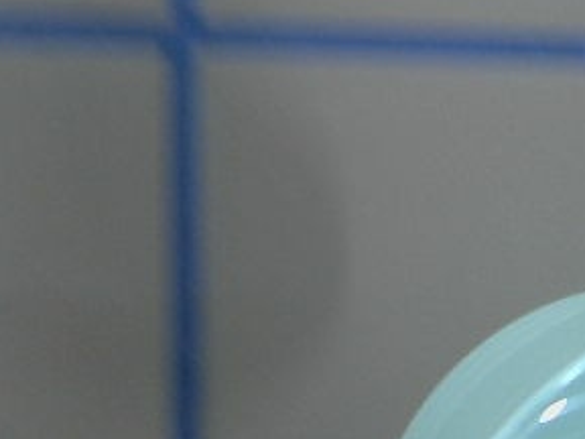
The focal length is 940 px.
depth of the point at x=200, y=322
Answer in centimetres. Format: JSON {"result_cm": 34.1}
How far apart, point to point, are the point at x=301, y=368 and the point at x=116, y=104? Answer in centimetres. Format: JSON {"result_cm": 11.7}
Looking at this photo, what's the depth of the point at x=301, y=368? Answer in centimetres. Format: JSON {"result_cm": 34.2}
what is distance of the point at x=7, y=234 to the camera
Answer in centimetres. Format: JSON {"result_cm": 34.0}
How far off is the point at x=100, y=96 from whoever took this picture? Answer in centimetres. Format: JSON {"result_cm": 34.6}
